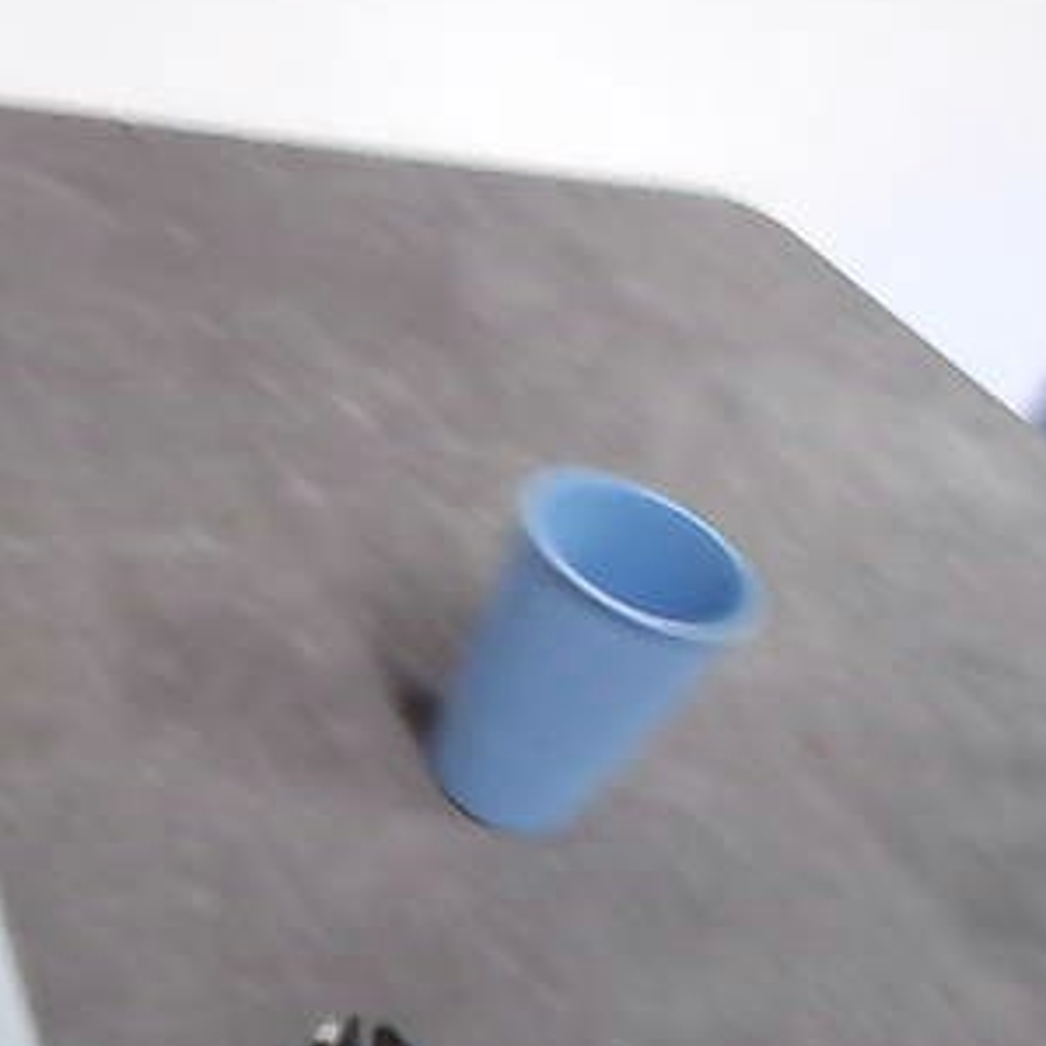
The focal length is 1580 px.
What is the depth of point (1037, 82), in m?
1.278
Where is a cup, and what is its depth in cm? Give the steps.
Pixel: (529, 690)
Endpoints: (532, 834), (662, 498)
Size in pixels = √((662 − 532)² + (834 − 498)²) = 360 px
Actual size ≈ 12.5 cm
Depth = focal length × actual size / size in pixels = 1580 × 12.5 / 360 = 54.9 cm
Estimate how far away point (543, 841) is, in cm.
55.9
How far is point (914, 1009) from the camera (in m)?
0.565
